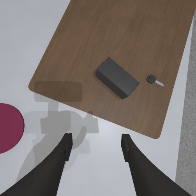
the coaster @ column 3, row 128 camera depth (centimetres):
21.5
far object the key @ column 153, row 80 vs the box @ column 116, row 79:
key
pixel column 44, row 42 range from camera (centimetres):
24.7
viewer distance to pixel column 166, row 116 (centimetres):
24.8
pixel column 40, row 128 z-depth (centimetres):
22.4
